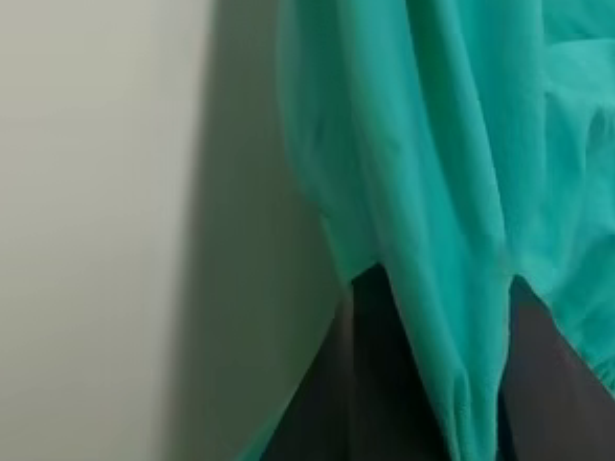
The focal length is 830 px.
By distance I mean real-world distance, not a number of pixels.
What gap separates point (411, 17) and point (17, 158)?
7.8 cm

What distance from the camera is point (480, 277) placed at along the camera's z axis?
0.072 m

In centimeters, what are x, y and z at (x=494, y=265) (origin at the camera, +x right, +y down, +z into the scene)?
(1.7, 0.3, 7.3)

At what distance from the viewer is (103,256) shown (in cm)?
13.9

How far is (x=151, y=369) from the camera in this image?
0.138 m

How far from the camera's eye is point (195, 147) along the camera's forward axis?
150 mm

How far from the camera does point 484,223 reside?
7.4 cm

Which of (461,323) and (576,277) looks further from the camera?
(576,277)

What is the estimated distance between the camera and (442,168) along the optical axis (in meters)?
0.078

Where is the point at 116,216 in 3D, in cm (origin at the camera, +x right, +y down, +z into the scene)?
(-3.2, -0.2, 14.1)

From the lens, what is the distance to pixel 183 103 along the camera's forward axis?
0.151m

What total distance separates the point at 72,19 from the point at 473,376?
106 mm

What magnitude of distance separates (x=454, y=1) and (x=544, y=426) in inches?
1.75

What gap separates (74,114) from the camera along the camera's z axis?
0.465 ft

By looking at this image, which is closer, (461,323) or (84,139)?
(461,323)

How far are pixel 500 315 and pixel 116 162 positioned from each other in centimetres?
9.0

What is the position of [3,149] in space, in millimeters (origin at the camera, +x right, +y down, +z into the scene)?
(-49, -13, 135)

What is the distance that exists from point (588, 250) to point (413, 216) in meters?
0.066

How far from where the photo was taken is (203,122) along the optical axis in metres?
0.151
